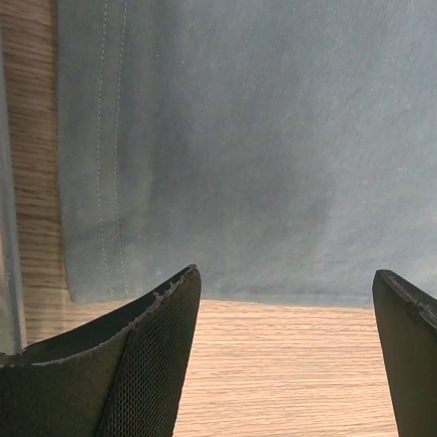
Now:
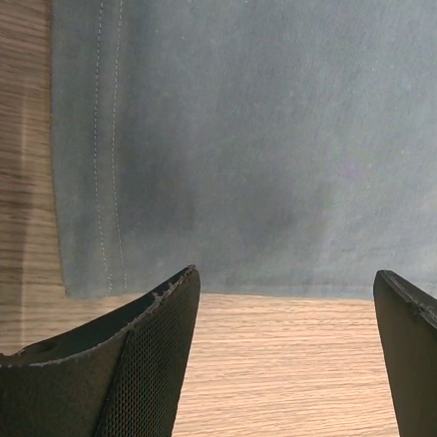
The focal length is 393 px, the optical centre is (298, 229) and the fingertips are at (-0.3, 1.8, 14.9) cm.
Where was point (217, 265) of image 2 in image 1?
[213, 274]
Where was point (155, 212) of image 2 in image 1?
[154, 225]
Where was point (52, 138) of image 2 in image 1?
[58, 156]
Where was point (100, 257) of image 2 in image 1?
[102, 267]
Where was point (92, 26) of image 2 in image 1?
[95, 53]
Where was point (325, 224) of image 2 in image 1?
[319, 238]
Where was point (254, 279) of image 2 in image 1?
[249, 288]
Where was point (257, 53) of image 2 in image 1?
[256, 75]
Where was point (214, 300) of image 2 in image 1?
[209, 305]
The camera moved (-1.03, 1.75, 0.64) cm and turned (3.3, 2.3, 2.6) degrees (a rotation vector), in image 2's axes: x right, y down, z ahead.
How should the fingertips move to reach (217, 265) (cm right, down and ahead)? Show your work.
Match in image 1: (213, 274)
Lens distortion: small
Without the rotation = (213, 274) rotated by (-3.3, -2.3, -2.6) degrees = (198, 302)
Shift in y = 302 - 265 = 37 px
Pixels from centre = 302 - 229 = 73 px
Depth = (focal length · move down - pixels from centre · move ahead) / shift = (393 · 1.75 - 73 · 0.64) / 37 = (687.75 - 46.72) / 37 = 641.03 / 37 = 17.3 cm
Right of the camera = (x - centre x) · depth / focal length = (217 - 298) · 17.3 / 393 = -3.6 cm
Down from the camera = (y - centre y) · depth / focal length = (265 - 229) · 17.3 / 393 = 1.6 cm
From the fingertips = (right, down, depth) - fingertips = (-3.6, 1.6, 17.3) - (-0.3, 1.8, 14.9) = (-3.3, -0.2, 2.4) cm
Would closing now pinch that exact spot? no
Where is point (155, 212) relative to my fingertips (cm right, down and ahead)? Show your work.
Match in image 1: (154, 225)
Lens distortion: small
Without the rotation = (154, 225) rotated by (-3.3, -2.3, -2.6) degrees = (136, 255)
Shift in y = 255 - 212 = 43 px
Pixels from centre = 255 - 229 = 26 px
Depth = (focal length · move down - pixels from centre · move ahead) / shift = (393 · 1.75 - 26 · 0.64) / 43 = (687.75 - 16.64) / 43 = 671.11 / 43 = 15.6 cm
Right of the camera = (x - centre x) · depth / focal length = (155 - 298) · 15.6 / 393 = -5.7 cm
Down from the camera = (y - centre y) · depth / focal length = (212 - 229) · 15.6 / 393 = -0.7 cm
From the fingertips = (right, down, depth) - fingertips = (-5.7, -0.7, 15.6) - (-0.3, 1.8, 14.9) = (-5.4, -2.5, 0.7) cm
Would closing now pinch that exact spot? no
